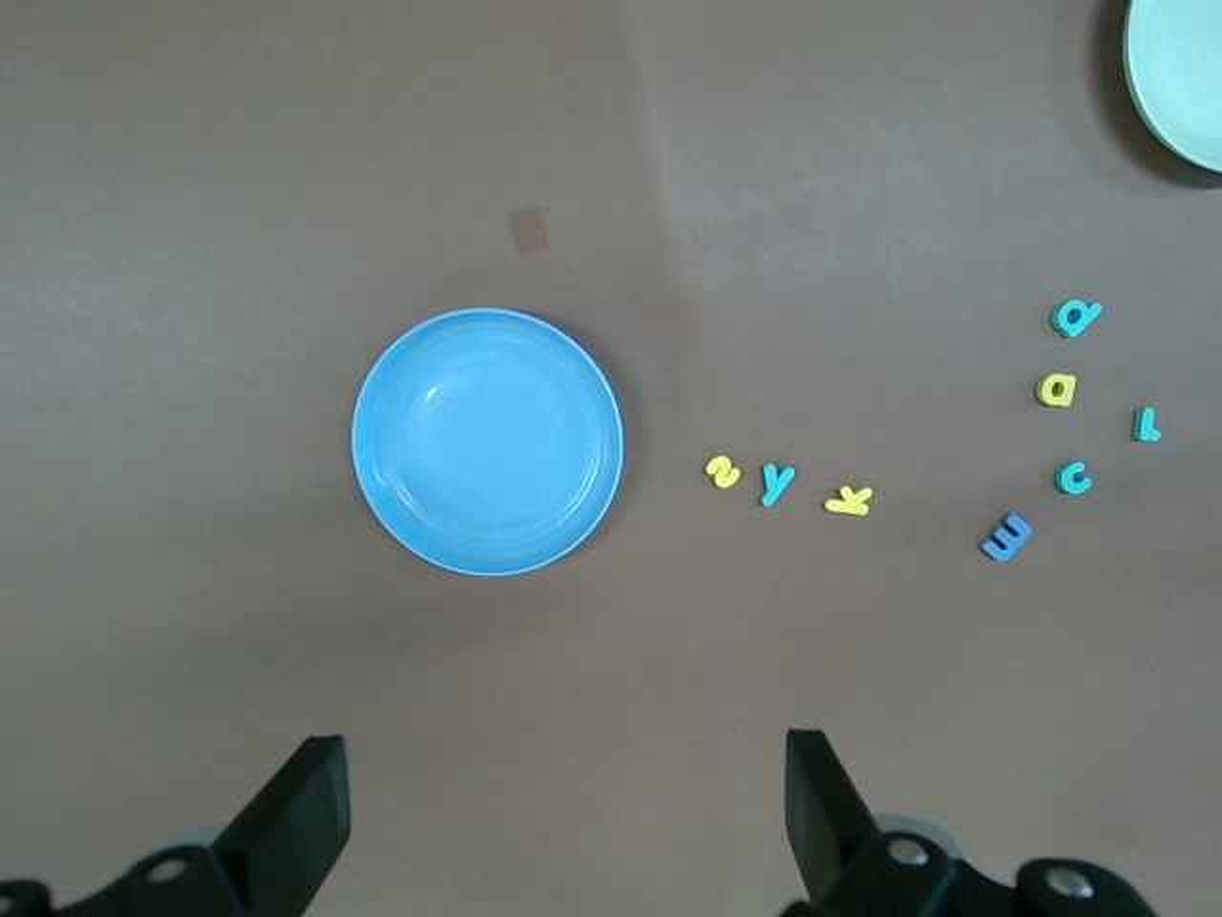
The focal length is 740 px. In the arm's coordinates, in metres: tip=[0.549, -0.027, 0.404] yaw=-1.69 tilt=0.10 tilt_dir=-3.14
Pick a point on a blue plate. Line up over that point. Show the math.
Blue plate: at (485, 425)
Going straight down, the gripper lands at: (596, 451)
Error right in the image ≈ -0.083 m
Error up in the image ≈ 0.022 m
Image right, in the arm's axes = (cos(yaw), sin(yaw)) = (cos(-1.69), sin(-1.69)) = (-0.119, -0.993)
Image up, in the arm's axes = (-sin(yaw), cos(yaw)) = (0.993, -0.119)
Move = error right * image right + error up * image up = -0.083 * (-0.119, -0.993) + 0.022 * (0.993, -0.119) = (0.032, 0.080) m
New position = tip + move = (0.549, -0.027) + (0.032, 0.080) = (0.581, 0.053) m
Length of the move = sqrt(0.032^2 + 0.080^2) = 0.086 m
Already lined up (within 0.02 m)? 0.086 >= 0.02, so no
